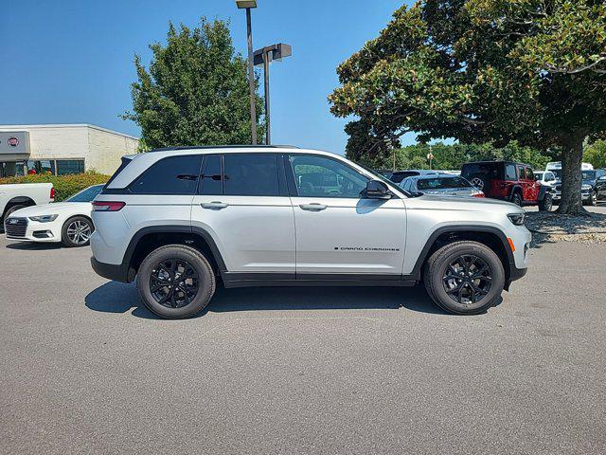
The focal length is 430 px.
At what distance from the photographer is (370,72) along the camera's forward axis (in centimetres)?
993

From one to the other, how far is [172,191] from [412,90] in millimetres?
6829

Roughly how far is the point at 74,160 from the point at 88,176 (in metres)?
12.4

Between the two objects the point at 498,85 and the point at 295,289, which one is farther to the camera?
the point at 498,85

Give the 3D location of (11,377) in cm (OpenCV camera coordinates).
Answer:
(-231, 119, 343)

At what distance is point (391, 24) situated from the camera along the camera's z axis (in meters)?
11.1

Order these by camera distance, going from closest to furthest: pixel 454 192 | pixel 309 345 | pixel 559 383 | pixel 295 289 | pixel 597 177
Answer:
pixel 559 383
pixel 309 345
pixel 295 289
pixel 454 192
pixel 597 177

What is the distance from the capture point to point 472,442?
2.56m

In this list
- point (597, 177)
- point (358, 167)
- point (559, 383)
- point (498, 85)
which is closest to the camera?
point (559, 383)

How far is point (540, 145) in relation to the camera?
13797 millimetres

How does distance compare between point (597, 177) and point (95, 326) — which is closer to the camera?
point (95, 326)

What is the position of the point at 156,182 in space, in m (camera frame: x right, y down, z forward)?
(-1.62, -0.50, 4.78)

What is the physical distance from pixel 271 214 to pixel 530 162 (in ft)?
232

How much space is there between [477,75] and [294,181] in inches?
259

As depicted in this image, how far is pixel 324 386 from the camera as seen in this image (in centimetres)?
324

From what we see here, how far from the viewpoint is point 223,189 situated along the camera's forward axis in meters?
4.76

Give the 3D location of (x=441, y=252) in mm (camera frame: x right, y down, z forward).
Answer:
(1526, 276, 4750)

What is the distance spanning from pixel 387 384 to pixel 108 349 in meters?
2.53

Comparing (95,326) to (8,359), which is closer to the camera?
(8,359)

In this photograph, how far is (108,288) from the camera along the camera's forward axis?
20.0 ft

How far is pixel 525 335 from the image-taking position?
165 inches

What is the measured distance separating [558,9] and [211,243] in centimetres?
762

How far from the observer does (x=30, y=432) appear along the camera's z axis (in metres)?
2.69
